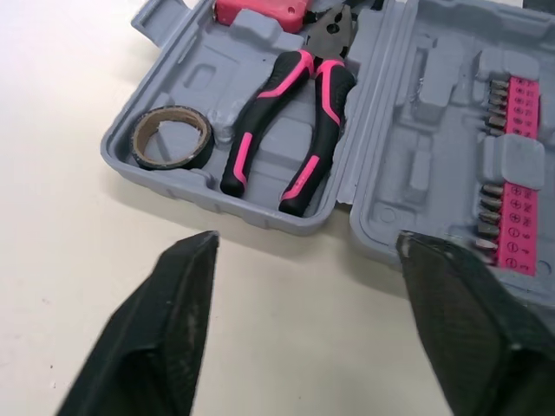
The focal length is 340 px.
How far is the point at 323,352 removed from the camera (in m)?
0.147

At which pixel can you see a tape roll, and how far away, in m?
(171,139), 0.180 m

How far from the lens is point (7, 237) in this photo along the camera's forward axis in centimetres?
16.7

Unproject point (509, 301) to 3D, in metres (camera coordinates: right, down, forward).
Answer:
(0.043, 0.018, 0.063)

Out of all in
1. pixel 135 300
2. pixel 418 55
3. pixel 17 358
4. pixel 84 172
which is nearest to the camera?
pixel 135 300

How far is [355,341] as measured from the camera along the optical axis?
0.488ft

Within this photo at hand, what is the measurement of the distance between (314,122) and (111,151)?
10.4cm

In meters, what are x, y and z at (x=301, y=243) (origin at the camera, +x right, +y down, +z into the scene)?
(0.010, 0.017, 0.166)

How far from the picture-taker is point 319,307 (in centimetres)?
15.5

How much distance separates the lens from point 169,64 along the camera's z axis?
0.639 ft

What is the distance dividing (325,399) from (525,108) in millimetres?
184

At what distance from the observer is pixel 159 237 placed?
16.8cm

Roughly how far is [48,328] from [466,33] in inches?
11.50

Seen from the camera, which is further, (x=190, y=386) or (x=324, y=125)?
(x=324, y=125)

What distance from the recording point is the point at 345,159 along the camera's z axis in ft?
0.549

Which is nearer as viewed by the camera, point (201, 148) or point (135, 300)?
point (135, 300)

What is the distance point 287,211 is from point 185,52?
11.9cm

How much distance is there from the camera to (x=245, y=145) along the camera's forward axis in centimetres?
16.8
